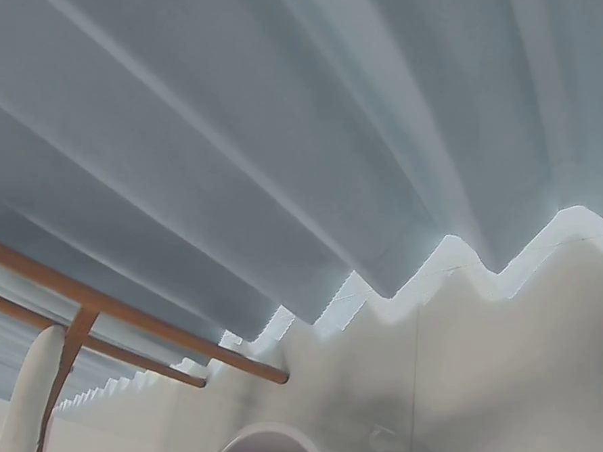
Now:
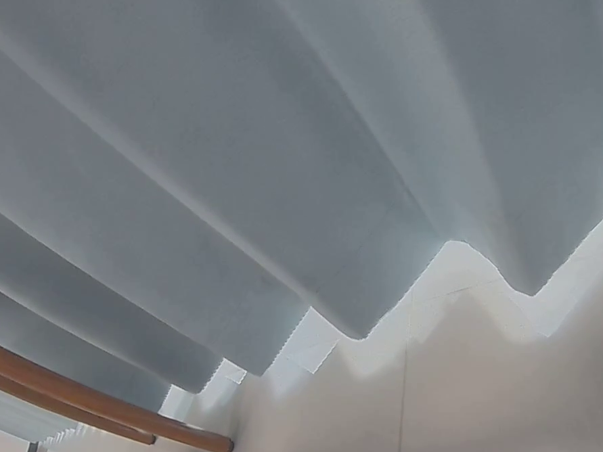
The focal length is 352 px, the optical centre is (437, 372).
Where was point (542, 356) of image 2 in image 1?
[504, 309]
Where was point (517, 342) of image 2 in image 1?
[489, 301]
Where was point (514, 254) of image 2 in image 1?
[486, 246]
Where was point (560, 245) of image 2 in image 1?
[515, 243]
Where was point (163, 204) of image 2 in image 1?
[258, 205]
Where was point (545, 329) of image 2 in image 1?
[507, 293]
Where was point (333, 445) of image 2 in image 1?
[370, 368]
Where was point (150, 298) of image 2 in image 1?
[244, 268]
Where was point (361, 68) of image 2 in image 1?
[403, 142]
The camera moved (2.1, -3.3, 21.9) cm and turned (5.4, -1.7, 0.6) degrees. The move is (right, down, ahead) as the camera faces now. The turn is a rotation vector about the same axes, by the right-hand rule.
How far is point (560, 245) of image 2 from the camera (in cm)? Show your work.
Match in image 1: (515, 243)
Lens distortion: too large to triangulate
Depth by eye ≈ 29.3 cm
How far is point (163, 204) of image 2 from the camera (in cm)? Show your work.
Match in image 1: (258, 205)
Lens distortion: too large to triangulate
Depth by eye ≈ 28.6 cm
